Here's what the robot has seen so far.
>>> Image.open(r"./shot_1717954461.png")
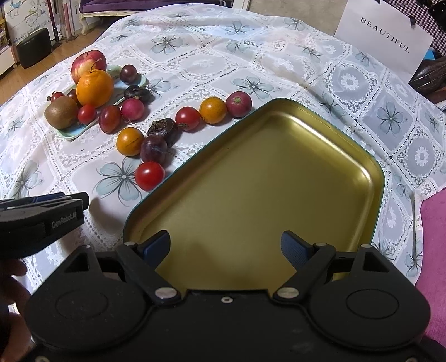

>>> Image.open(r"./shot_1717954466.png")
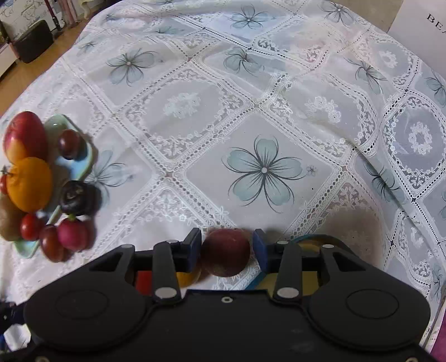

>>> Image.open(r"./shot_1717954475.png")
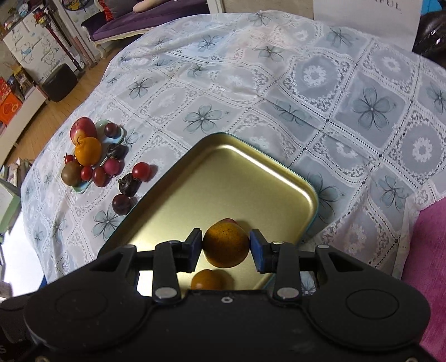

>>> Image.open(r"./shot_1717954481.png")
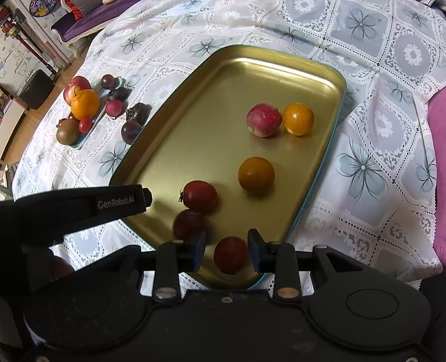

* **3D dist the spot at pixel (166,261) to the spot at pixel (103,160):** 29 cm
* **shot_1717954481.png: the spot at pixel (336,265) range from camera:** 8 cm
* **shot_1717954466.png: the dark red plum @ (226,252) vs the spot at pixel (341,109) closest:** the dark red plum @ (226,252)
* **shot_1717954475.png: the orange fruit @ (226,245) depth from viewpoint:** 13 cm
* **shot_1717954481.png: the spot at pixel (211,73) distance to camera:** 29 cm
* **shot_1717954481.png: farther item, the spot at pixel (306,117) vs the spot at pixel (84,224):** the spot at pixel (306,117)
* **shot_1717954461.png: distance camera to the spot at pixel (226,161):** 25 cm
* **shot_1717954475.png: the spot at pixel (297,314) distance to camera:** 5 cm
